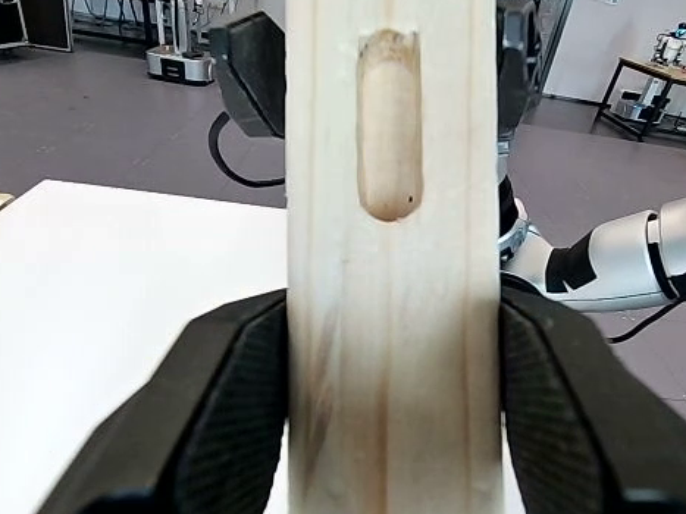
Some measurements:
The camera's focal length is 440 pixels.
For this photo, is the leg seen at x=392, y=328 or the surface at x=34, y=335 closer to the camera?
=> the leg seen at x=392, y=328
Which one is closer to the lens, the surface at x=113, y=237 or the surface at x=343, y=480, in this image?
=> the surface at x=343, y=480
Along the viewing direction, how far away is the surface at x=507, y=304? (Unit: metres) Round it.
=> 0.08 metres
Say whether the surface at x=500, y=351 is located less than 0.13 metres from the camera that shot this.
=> yes
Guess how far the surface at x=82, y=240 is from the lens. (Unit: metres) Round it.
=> 0.64 metres
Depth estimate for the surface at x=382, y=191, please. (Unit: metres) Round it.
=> 0.09 metres
